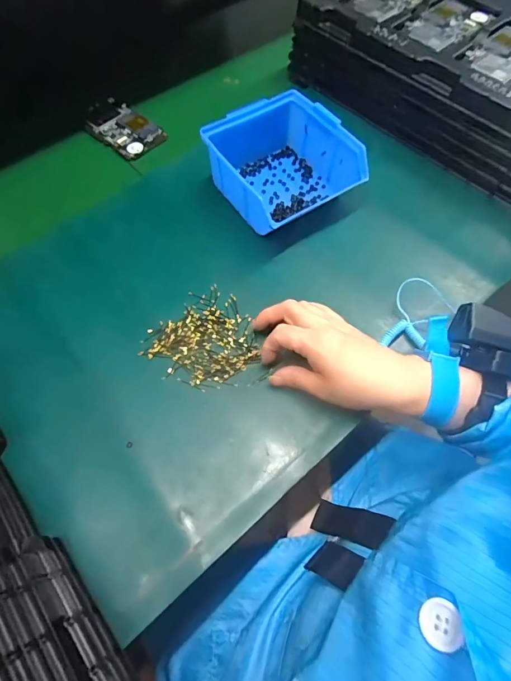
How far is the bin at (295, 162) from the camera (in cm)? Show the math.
Endpoints: (217, 189), (341, 123)
Physical size ≈ 15.1 cm
Size in the image = sqrt((341 - 217)^2 + (189 - 123)^2) = 140 px
Focal length ≈ 390 px
Distance from the camera = focal length * physical size / size in the image = 390 * 15.1 / 140 = 42.1 cm
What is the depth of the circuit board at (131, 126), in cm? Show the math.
Endpoints: (90, 108), (151, 149)
Physical size ≈ 9.7 cm
Size in the image = sqrt((151 - 90)^2 + (149 - 108)^2) = 73 px
Distance from the camera = focal length * physical size / size in the image = 390 * 9.7 / 73 = 51.8 cm
